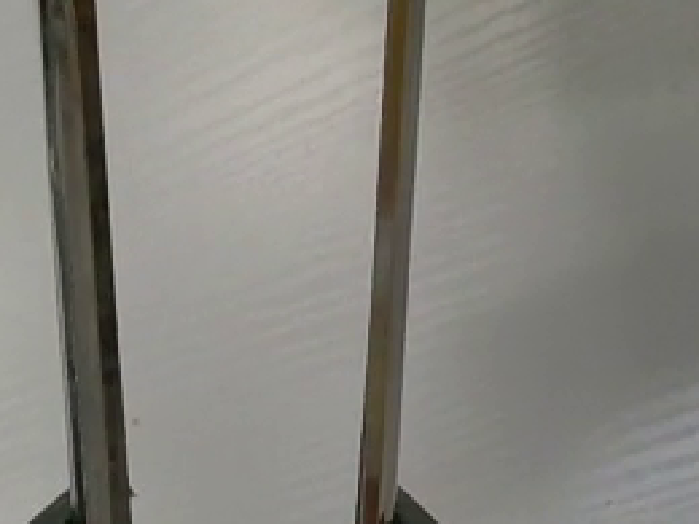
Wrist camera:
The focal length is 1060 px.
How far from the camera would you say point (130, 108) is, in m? Its depth is about 0.249 m.
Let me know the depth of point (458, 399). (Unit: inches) Looks like 9.4 in.
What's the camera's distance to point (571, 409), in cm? 23.2 cm or so.
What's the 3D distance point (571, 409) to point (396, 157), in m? That's roughly 0.066 m.
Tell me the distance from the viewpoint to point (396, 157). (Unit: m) Roughly 0.229 m.
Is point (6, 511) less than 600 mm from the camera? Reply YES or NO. YES
